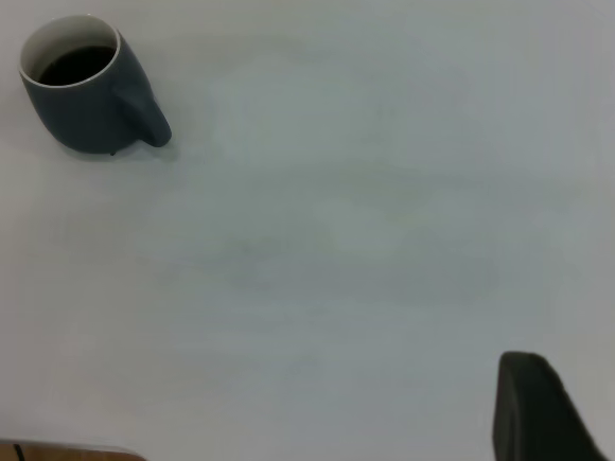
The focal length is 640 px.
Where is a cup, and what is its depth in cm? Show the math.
Position in the image: (98, 113)
Endpoints: (38, 114), (141, 67)
Size in pixels = √((141 - 38)² + (114 - 67)²) = 113 px
Real size ≈ 9.0 cm
Depth = focal length · real size / size in pixels = 640 · 9.0 / 113 = 51.0 cm
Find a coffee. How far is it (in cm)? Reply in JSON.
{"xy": [86, 61], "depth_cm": 54.2}
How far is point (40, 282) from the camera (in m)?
0.510
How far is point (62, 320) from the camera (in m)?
0.495
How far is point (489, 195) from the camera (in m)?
0.549
